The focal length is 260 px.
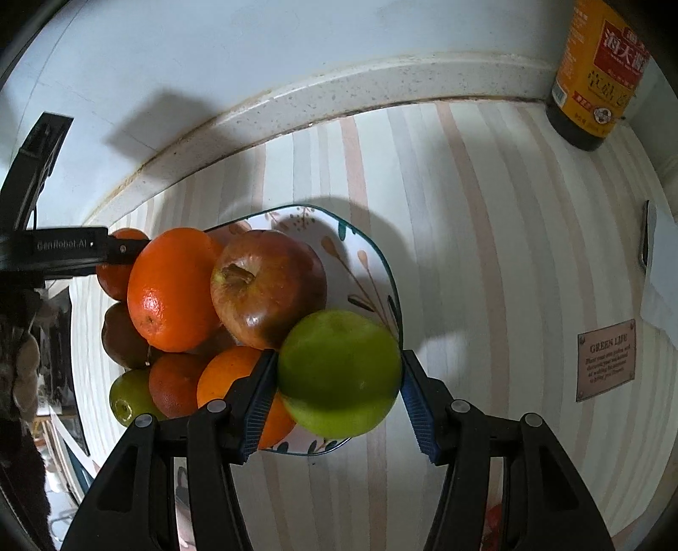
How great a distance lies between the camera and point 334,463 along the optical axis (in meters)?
0.155

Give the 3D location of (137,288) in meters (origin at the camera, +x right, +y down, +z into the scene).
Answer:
(-0.123, 0.000, 0.127)

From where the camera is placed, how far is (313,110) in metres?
0.186

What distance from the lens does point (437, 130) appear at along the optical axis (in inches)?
6.54

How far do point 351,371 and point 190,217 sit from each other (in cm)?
23.0

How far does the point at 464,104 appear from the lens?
16.2 cm

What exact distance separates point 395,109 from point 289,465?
29.4 cm

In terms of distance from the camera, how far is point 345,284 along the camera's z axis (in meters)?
0.159

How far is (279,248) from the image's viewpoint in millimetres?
123

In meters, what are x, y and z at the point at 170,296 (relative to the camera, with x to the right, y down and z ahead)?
(-0.095, 0.005, 0.128)

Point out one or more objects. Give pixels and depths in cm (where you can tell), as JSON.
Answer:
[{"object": "striped cloth", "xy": [466, 212], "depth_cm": 15.3}, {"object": "brown label card", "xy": [606, 360]}, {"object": "green apple", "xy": [339, 373], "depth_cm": 9.1}, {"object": "white wall ledge", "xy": [339, 98], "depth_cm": 17.5}, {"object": "plate", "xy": [360, 263], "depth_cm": 14.8}, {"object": "small green fruit", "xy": [129, 396], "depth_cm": 13.7}]

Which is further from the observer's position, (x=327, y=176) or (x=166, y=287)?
(x=327, y=176)

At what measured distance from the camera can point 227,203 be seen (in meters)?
0.215

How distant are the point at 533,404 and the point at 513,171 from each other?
0.531 ft

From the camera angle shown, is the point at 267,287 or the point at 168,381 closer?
the point at 267,287

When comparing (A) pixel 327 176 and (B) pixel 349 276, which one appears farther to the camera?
(A) pixel 327 176

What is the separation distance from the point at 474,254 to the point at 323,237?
0.315 feet

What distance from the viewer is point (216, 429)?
0.062 meters
